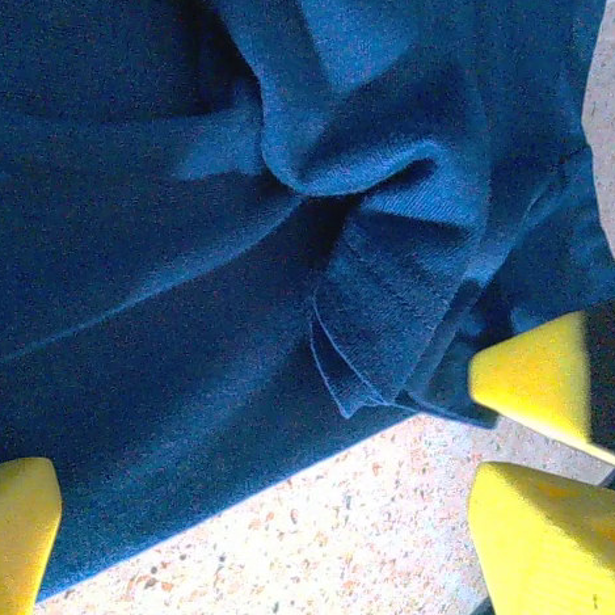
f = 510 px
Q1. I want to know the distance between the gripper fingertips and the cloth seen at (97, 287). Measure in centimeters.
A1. approx 5.1 centimeters

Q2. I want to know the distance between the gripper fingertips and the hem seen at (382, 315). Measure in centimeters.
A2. approx 4.8 centimeters

